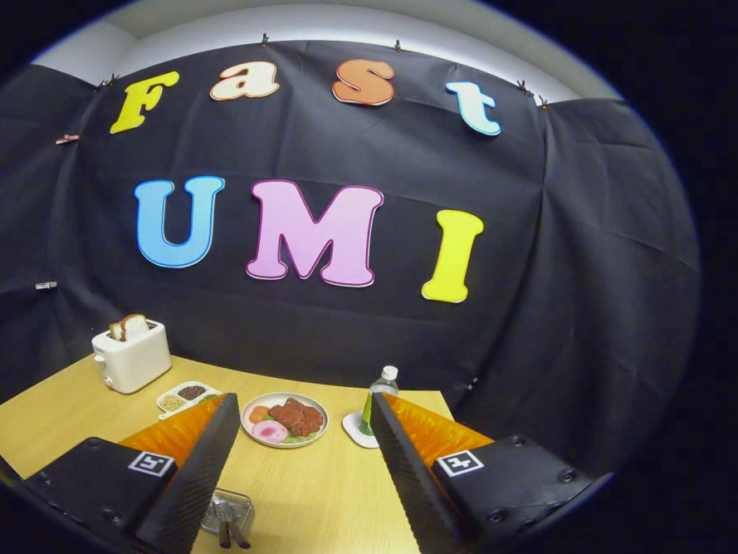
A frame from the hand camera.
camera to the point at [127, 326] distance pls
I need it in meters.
~0.479 meters
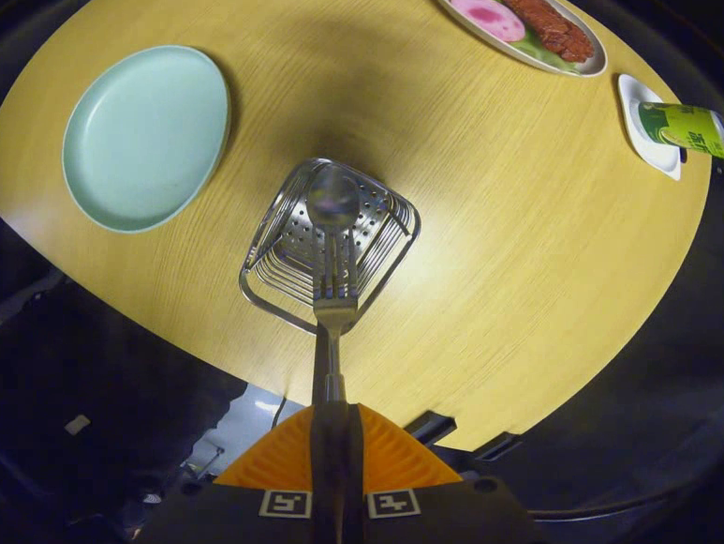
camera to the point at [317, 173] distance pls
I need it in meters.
~0.219 meters
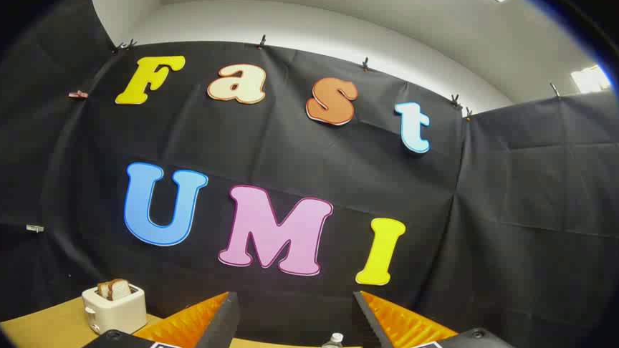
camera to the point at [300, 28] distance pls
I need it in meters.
~1.048 meters
